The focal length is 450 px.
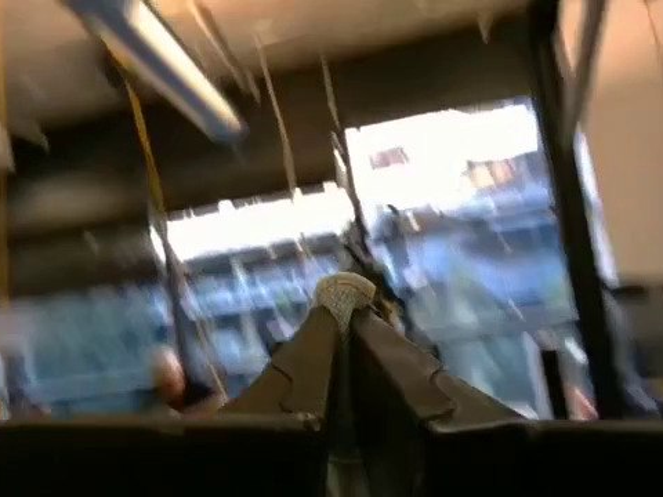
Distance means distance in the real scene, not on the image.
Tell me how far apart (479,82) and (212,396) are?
268.1 cm

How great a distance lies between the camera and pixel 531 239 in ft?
10.697

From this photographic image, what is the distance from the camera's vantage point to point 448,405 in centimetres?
6.2

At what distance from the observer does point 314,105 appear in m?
3.219

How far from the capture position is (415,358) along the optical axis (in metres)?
0.078

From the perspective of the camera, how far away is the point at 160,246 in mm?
3341

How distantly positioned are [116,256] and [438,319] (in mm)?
2494

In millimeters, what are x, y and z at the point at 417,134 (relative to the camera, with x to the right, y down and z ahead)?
(603, -807, 3226)

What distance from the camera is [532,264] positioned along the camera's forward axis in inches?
128.64

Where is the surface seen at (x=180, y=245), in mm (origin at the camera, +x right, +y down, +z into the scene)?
(-1166, -26, 3358)

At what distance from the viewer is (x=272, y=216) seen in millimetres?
3319

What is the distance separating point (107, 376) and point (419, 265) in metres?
2.527

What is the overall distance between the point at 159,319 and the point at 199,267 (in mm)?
513

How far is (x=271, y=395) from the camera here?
6.3cm

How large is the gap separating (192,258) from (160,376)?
3.303 ft

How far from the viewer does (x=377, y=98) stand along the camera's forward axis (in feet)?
10.299

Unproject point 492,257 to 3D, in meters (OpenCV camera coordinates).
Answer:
(1.142, 0.065, 3.286)

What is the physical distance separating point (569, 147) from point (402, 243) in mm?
2500
